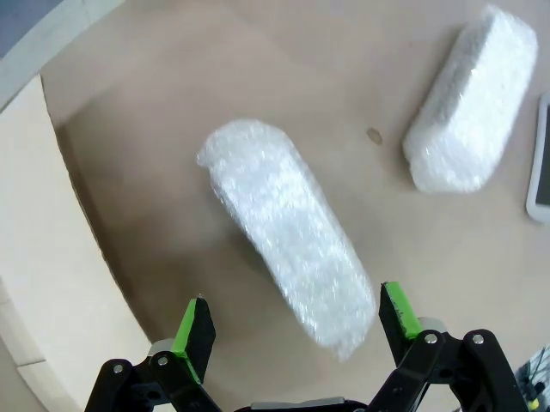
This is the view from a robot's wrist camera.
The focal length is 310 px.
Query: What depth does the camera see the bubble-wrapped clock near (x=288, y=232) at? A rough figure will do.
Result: The bubble-wrapped clock near (x=288, y=232) sits 0.19 meters from the camera.
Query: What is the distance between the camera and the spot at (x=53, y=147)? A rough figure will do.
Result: The image puts the spot at (x=53, y=147) at a depth of 0.15 meters.
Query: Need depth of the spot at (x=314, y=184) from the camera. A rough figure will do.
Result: From the lens, the spot at (x=314, y=184) is about 0.19 meters away.
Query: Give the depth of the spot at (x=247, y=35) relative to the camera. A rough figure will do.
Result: The spot at (x=247, y=35) has a depth from the camera of 0.25 meters.
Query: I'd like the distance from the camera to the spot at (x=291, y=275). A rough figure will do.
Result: The spot at (x=291, y=275) is at a depth of 0.20 meters.
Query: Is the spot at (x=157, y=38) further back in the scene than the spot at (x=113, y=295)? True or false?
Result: True.
